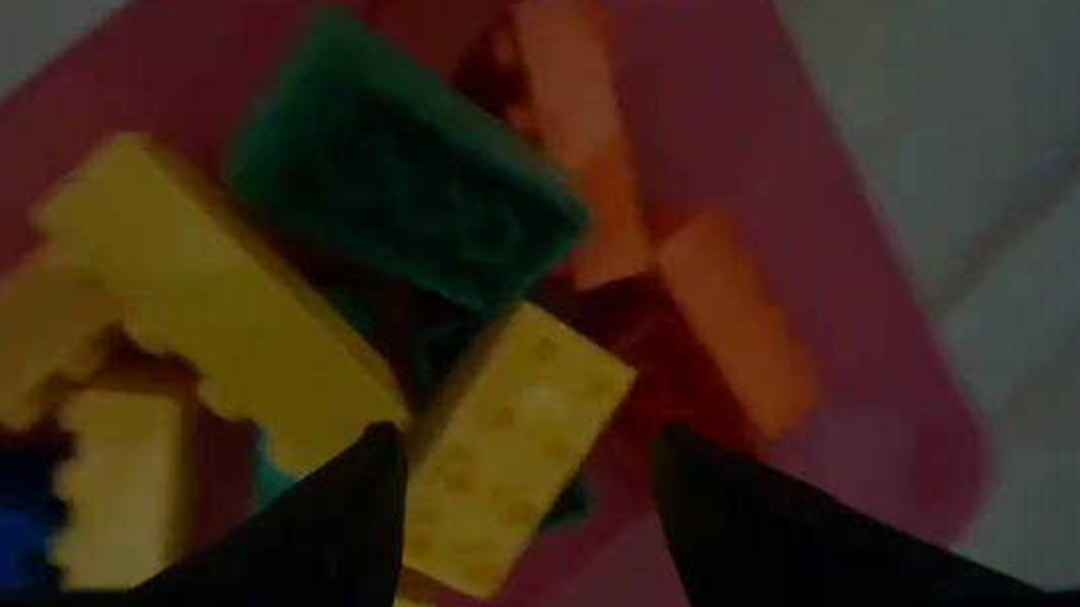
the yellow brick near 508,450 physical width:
3.4 cm
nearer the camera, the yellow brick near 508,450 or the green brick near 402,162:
the green brick
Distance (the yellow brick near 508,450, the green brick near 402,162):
6.7 cm
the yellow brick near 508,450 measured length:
6.3 cm
